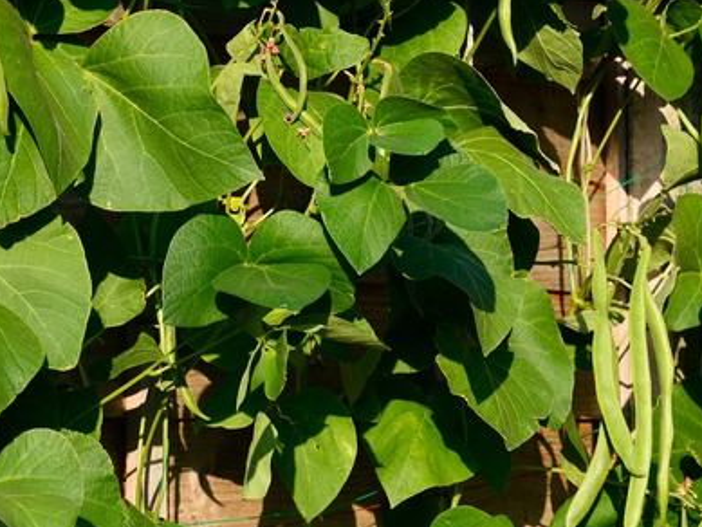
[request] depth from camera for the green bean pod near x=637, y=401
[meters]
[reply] The green bean pod near x=637, y=401 sits about 1.34 meters away.
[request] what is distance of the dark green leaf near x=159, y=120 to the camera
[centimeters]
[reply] 124 centimeters or so.
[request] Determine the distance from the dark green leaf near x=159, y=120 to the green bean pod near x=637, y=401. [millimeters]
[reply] Around 371 millimeters, point to point.
